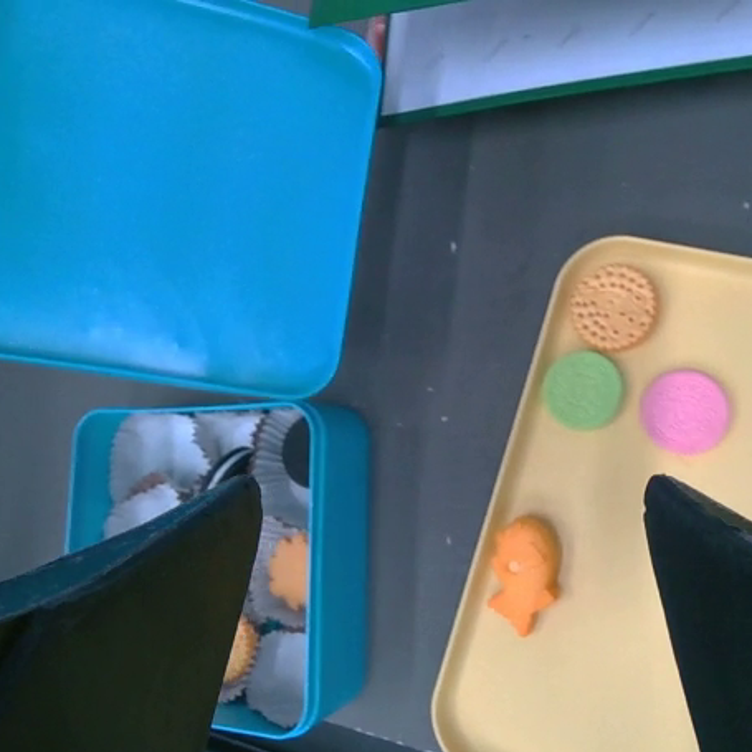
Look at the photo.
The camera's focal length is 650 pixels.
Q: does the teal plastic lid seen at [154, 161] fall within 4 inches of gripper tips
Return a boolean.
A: False
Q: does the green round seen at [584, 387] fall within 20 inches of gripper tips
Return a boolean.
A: True
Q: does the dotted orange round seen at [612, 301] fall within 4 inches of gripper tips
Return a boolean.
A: False
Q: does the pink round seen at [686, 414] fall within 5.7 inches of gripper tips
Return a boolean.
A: False
